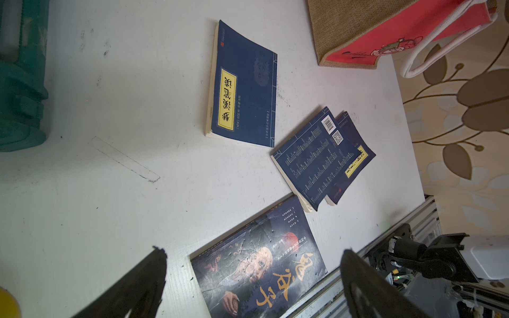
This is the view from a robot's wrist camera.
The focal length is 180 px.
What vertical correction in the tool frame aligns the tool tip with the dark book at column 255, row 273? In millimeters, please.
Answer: Down by 195 millimeters.
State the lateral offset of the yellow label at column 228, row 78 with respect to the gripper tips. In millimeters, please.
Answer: Left by 42 millimeters.
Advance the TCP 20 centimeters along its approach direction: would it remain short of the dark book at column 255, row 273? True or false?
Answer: False.
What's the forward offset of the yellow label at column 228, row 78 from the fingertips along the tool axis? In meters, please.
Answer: Approx. 0.264 meters.
